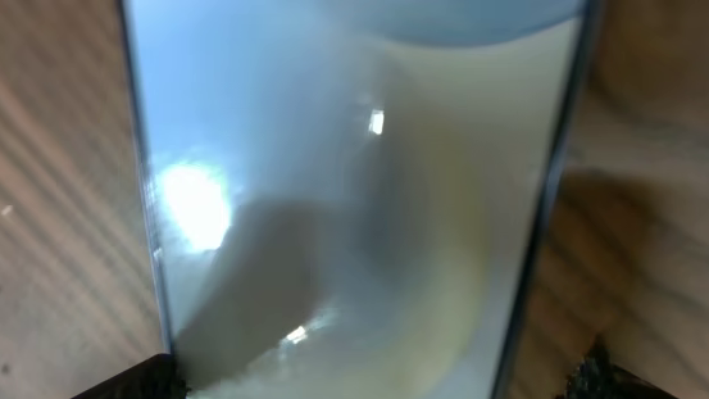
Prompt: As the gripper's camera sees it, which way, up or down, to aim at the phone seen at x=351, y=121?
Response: up

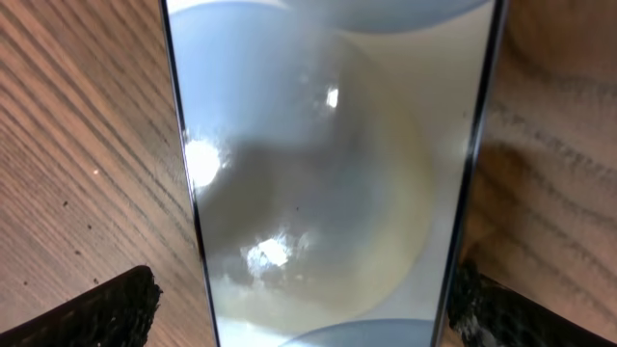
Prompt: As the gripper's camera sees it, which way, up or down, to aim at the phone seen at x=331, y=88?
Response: up

